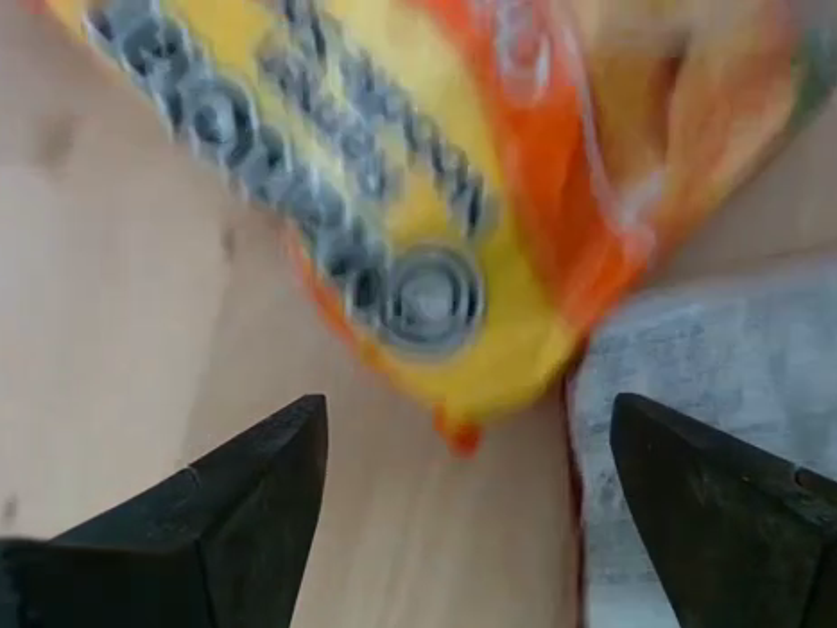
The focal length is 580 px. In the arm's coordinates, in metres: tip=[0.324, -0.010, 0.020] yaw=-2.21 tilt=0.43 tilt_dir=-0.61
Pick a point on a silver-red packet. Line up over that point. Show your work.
Silver-red packet: pixel (812, 361)
Spot straight below the gripper: (472, 426)
Gap right in the picture ≈ 0.078 m
Gap up in the picture ≈ 0.013 m
Picture right, in the arm's axes = (cos(yaw), sin(yaw)) = (cos(-2.21), sin(-2.21)) = (-0.597, -0.803)
Picture up, in the arm's axes = (-sin(yaw), cos(yaw)) = (0.803, -0.597)
Move = gap right × picture right + gap up × picture up = 0.078 × (-0.597, -0.803) + 0.013 × (0.803, -0.597) = (-0.036, -0.070) m
Target = tip + move = (0.324, -0.010) + (-0.036, -0.070) = (0.288, -0.080) m
Length of the move = √((-0.036)² + (-0.070)²) = 0.079 m
Lined up already (within 0.02 m)? 0.079 ≥ 0.02, so no
